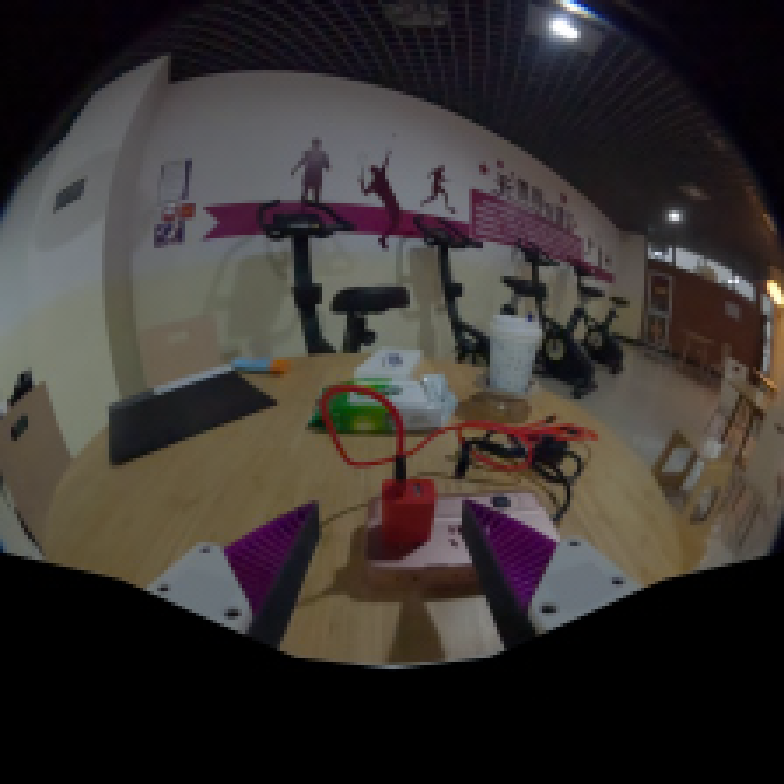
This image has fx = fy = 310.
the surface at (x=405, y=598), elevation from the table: 0 inches
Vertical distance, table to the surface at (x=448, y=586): 0 inches
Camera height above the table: 9 inches
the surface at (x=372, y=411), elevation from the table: 1 inch
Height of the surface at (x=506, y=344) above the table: 5 inches
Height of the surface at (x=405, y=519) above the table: 2 inches
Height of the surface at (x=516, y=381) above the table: 2 inches
